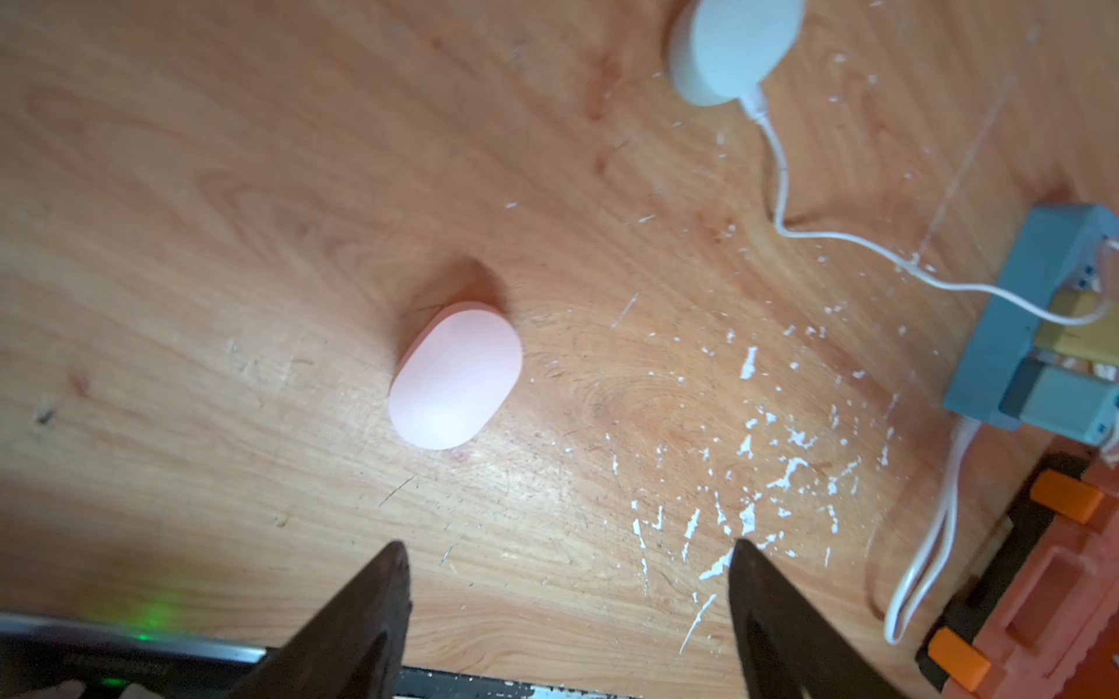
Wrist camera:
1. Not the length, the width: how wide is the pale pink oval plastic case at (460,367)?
41 millimeters
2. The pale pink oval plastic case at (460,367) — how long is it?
59 millimeters
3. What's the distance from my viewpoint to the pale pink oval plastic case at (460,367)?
153 millimeters
